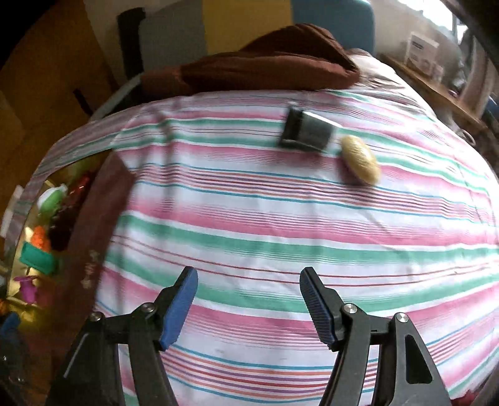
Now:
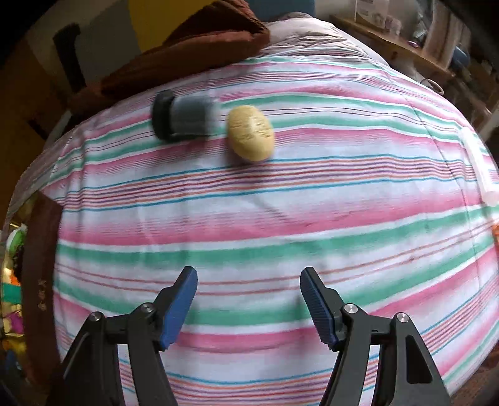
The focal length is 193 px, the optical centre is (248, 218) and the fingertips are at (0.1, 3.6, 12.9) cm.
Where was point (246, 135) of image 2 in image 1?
[364, 162]
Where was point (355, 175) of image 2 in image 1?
[424, 209]
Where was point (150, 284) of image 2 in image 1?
[279, 274]
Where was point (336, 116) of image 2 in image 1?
[409, 160]
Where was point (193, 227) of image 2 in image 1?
[323, 227]
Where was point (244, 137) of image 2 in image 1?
[363, 163]
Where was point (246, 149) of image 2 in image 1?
[365, 173]
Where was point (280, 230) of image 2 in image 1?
[384, 240]
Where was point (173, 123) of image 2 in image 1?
[302, 132]
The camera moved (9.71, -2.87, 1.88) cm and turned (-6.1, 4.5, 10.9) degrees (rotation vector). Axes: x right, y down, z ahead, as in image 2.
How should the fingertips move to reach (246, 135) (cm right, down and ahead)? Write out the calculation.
Same point in image 1: (364, 162)
Lens distortion: too large to triangulate
Depth by eye ≈ 15.8 cm
Right of the camera ≈ -0.2 cm
Down from the camera ≈ -7.2 cm
From the fingertips = (right, down, depth) - fingertips = (-0.2, -7.2, 15.8) - (0.1, 3.6, 12.9) = (-0.3, -10.8, 2.9) cm
Between the fingers? no
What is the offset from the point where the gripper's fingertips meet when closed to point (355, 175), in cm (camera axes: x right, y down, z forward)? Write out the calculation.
Same point in image 1: (424, 209)
Lens distortion: too large to triangulate
Depth by eye ≈ 15.9 cm
Right of the camera ≈ 10.0 cm
Down from the camera ≈ -4.0 cm
From the fingertips = (right, down, depth) - fingertips = (10.0, -4.0, 15.9) - (0.1, 3.6, 12.9) = (9.9, -7.6, 3.0) cm
Between the fingers? no
